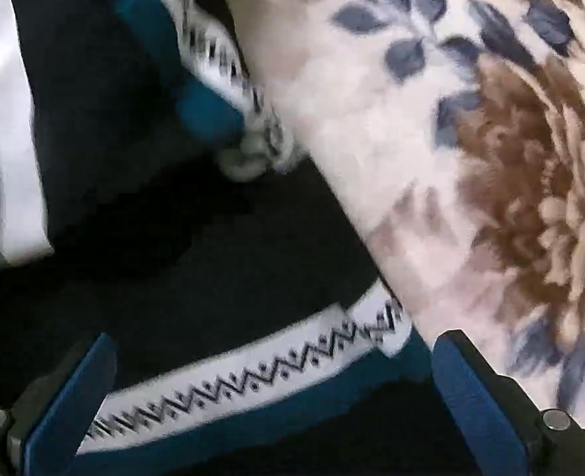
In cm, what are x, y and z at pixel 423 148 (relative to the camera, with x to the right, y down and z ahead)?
(6.4, -4.3, 18.5)

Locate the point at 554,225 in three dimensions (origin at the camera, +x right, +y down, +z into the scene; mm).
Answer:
(144, -5, 188)

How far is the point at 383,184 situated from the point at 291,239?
2.13 inches

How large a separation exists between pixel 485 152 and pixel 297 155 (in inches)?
3.95

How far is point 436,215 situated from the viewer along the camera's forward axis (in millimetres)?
182

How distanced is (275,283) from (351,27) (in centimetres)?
13.7

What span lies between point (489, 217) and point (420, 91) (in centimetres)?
7.2

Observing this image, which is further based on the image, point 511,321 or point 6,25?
point 511,321

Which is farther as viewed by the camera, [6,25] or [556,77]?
[556,77]

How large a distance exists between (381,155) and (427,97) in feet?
0.14

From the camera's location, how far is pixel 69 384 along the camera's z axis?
7.8cm

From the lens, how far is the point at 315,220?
0.531 feet

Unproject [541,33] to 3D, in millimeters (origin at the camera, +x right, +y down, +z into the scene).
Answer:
(164, -129, 201)

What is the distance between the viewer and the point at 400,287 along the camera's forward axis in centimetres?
17.7

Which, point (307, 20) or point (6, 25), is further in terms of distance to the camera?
point (307, 20)

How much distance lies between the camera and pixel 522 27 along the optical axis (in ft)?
0.66

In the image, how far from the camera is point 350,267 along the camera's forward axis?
0.16 metres

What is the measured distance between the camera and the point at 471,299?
0.587ft

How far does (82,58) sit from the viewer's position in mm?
127

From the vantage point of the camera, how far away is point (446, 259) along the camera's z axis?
0.18 metres

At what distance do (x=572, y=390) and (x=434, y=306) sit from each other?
109mm
